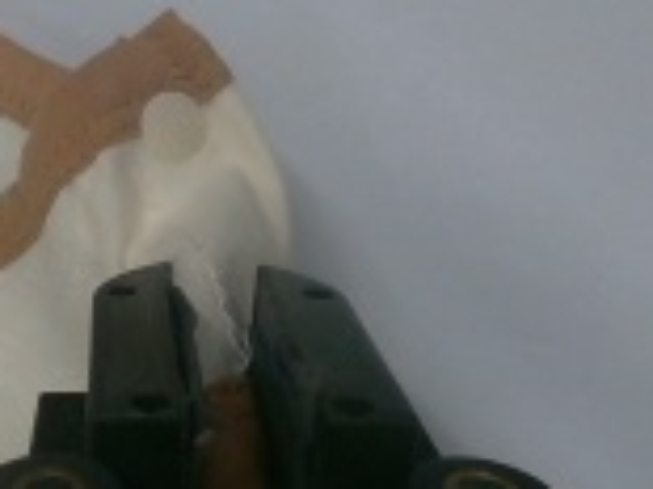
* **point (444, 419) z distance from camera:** 0.132 m
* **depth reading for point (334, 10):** 0.162 m
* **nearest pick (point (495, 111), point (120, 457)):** Point (120, 457)
